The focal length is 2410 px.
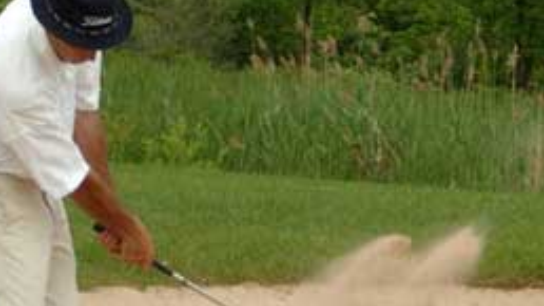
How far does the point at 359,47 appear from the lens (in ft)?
112

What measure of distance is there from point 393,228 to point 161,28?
21670mm

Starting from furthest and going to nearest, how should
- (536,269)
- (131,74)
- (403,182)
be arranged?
(131,74), (403,182), (536,269)

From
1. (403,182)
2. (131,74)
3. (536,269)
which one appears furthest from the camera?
(131,74)

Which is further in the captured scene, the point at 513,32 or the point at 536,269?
the point at 513,32

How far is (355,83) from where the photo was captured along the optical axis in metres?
24.6

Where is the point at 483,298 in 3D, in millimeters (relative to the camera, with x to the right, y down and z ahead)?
(1458, 1001, 16533)

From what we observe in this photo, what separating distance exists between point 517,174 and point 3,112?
1315 centimetres

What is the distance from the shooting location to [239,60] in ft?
130

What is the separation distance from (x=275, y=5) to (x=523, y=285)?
2229 centimetres

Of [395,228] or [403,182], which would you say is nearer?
[395,228]

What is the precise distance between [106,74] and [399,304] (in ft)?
55.6

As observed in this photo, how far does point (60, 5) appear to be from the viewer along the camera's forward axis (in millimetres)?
9287

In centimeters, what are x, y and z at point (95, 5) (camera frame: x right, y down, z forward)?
(-68, -57, 930)

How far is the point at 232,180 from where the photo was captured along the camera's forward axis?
68.9ft

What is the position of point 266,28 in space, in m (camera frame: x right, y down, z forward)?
(-0.09, -2.06, 40.02)

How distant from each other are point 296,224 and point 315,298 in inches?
294

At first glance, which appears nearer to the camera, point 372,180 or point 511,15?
point 372,180

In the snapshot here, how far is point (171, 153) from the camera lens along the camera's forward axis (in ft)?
77.8

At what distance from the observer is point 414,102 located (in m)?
23.5

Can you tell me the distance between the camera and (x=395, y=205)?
19.0 meters

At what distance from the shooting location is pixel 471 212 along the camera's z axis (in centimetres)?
1885

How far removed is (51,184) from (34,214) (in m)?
0.38
